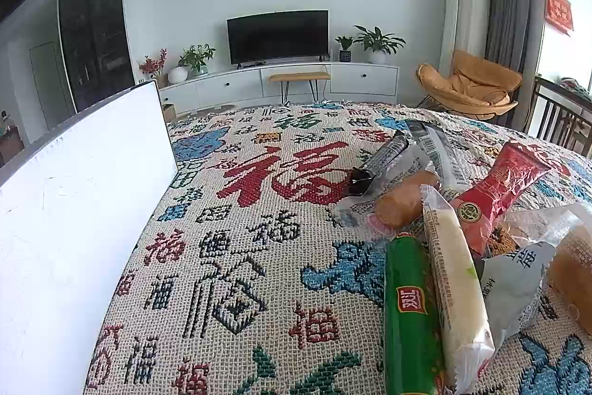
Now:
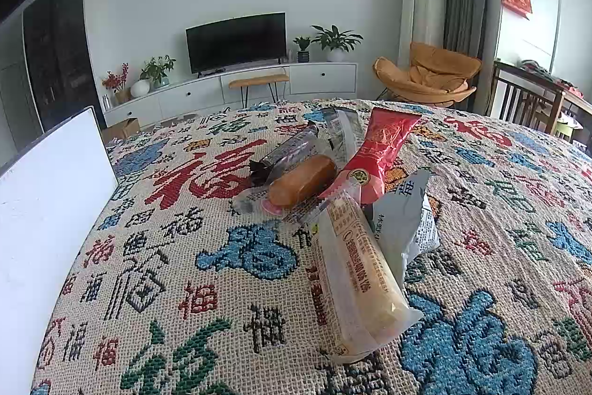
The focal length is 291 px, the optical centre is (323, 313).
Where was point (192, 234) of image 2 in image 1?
[289, 243]
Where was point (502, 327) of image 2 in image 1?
[588, 373]
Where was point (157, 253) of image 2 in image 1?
[247, 261]
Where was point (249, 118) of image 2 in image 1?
[317, 115]
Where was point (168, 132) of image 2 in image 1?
[227, 120]
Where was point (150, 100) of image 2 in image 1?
[188, 88]
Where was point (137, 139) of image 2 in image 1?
[191, 124]
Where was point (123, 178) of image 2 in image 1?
[182, 164]
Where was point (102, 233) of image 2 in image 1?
[165, 226]
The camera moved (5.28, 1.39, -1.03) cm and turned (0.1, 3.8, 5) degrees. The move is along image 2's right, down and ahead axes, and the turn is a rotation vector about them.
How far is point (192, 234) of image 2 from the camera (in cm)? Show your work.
In image 1: (289, 243)
Lens distortion: too large to triangulate
Estimated depth ≈ 17.3 cm
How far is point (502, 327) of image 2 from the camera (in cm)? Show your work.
In image 1: (588, 373)
Lens distortion: too large to triangulate
Estimated depth ≈ 13.0 cm
